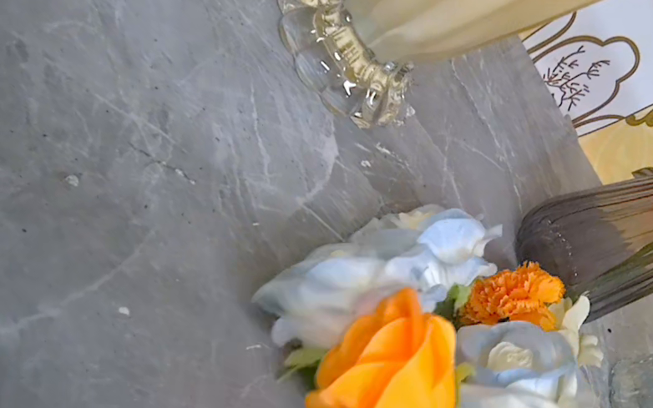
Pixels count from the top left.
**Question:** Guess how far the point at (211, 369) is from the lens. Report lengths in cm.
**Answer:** Roughly 25.9 centimeters from the viewpoint.

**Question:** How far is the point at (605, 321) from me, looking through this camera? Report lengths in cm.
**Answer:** Approximately 51.4 centimeters.

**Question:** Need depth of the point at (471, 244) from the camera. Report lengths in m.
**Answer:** Maybe 0.302 meters.

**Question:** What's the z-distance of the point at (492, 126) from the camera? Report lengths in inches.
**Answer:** It's roughly 18.9 inches from the lens.

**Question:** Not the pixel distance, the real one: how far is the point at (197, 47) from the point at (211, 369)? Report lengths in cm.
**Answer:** approx 14.8 centimeters

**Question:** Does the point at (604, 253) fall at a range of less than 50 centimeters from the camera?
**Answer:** Yes

